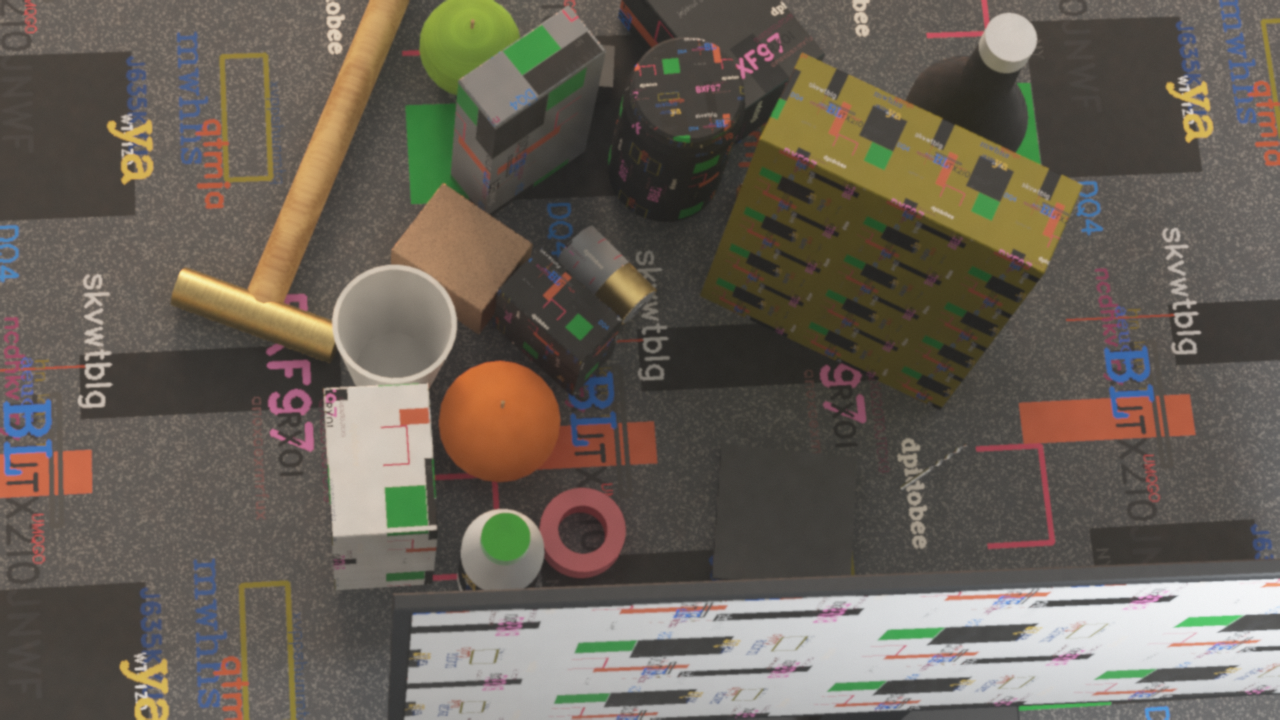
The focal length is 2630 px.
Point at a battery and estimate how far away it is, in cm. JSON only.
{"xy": [606, 273], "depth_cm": 172.6}
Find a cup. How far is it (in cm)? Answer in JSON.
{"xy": [394, 326], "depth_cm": 172.0}
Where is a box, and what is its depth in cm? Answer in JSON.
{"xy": [525, 112], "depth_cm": 161.6}
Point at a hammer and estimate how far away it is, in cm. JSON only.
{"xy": [301, 209], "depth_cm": 172.5}
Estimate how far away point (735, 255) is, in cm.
166.6
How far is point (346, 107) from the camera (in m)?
1.749
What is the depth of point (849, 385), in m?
1.754
